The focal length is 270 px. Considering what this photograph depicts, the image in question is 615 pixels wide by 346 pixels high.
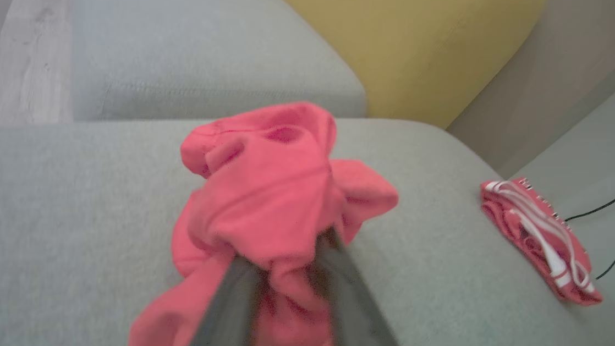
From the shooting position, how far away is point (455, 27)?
55.3 centimetres

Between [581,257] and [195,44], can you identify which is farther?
[195,44]

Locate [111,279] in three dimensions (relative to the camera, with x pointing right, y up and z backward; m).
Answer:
(-0.119, -0.065, -0.149)

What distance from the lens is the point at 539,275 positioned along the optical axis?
0.332 metres

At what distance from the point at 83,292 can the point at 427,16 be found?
688 mm

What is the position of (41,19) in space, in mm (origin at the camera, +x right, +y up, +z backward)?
(-975, 571, -916)

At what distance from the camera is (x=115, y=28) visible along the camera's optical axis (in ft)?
1.347

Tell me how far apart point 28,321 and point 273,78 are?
0.452m

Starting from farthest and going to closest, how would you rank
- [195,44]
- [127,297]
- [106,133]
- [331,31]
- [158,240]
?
[331,31] → [195,44] → [106,133] → [158,240] → [127,297]

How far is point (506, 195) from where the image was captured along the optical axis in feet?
1.195

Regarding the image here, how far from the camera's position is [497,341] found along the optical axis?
231 mm

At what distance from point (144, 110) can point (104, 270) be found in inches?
11.44

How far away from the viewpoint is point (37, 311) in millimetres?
125

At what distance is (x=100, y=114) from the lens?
36.4 cm

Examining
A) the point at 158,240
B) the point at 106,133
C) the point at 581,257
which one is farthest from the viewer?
the point at 581,257

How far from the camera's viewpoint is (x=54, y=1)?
1027mm

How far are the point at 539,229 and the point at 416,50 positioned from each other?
0.422 metres

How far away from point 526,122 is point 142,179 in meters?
0.871

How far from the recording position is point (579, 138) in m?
0.829

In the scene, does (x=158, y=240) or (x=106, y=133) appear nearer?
(x=158, y=240)

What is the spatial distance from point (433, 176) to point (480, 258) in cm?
12.8

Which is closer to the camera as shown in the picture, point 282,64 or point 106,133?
point 106,133

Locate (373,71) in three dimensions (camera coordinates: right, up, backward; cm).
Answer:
(16.0, 24.4, -68.1)
